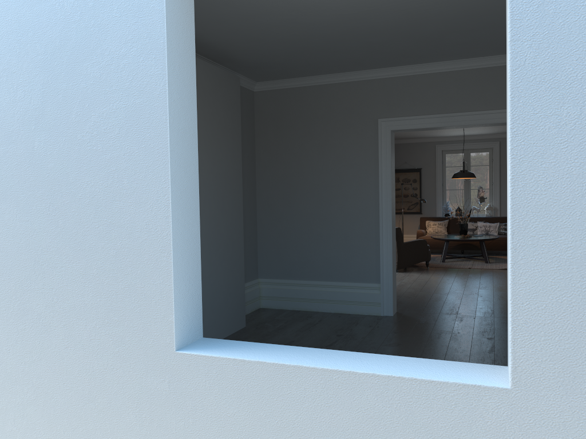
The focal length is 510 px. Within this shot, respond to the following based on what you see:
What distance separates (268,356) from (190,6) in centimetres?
142

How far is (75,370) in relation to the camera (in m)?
2.13

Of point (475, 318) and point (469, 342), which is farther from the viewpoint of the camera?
point (475, 318)

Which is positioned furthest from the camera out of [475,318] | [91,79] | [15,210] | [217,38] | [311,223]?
[311,223]

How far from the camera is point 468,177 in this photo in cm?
996

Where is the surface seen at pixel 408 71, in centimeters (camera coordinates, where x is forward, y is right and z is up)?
(548, 125, 156)

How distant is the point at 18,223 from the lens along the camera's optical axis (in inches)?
87.2

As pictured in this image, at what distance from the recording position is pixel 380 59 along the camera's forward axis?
16.9ft

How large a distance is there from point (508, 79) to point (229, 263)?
151 inches

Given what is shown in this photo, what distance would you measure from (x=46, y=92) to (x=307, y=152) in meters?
4.04

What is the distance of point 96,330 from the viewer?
81.8 inches

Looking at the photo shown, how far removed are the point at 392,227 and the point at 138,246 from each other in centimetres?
405

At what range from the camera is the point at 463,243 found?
36.0ft

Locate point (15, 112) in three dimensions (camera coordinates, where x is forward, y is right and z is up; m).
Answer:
(2.19, -1.20, 0.45)

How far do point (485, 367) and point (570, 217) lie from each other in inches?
22.9

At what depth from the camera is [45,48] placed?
212 centimetres

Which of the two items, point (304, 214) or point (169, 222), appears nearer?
point (169, 222)

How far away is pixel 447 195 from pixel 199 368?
11.3m

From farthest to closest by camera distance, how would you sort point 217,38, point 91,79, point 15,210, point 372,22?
point 217,38, point 372,22, point 15,210, point 91,79

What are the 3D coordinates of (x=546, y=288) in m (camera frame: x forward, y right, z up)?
(1.46, 0.73, -0.21)

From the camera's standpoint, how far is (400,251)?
29.0 ft

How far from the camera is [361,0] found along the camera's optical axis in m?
3.61

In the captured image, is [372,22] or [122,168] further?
[372,22]
